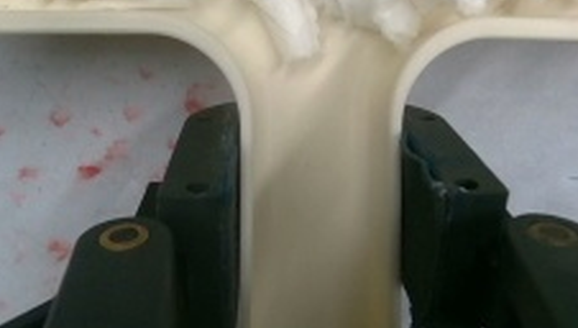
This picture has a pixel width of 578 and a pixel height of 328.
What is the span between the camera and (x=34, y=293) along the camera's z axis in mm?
110

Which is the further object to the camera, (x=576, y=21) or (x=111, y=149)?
(x=111, y=149)

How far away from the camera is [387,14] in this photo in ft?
0.289

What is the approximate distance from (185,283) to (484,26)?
55mm

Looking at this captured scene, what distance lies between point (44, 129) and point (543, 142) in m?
0.099

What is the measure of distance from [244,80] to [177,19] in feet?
0.043

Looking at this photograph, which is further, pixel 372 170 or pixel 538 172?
pixel 538 172

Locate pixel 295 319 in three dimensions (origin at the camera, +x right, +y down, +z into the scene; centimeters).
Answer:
(0.1, 2.6, 9.2)

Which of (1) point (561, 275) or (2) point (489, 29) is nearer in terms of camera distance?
(1) point (561, 275)

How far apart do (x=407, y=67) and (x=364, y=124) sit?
0.50 inches

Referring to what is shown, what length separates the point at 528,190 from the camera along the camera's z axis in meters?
0.114

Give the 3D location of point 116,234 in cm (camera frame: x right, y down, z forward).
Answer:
(-2.1, 0.9, 6.7)

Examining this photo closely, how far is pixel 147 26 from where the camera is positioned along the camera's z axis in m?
0.080

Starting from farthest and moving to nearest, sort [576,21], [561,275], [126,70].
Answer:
[126,70] > [576,21] > [561,275]

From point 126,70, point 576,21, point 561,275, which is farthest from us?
point 126,70

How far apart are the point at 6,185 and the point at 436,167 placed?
82mm

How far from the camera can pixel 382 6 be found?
0.088 m

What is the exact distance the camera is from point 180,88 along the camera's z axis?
107mm

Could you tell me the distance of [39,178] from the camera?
0.353ft

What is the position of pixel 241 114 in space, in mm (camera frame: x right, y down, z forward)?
(-7, -7, 84)

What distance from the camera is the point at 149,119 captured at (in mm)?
108

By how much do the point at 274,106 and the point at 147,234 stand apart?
35 millimetres

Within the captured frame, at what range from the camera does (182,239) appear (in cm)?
7.0
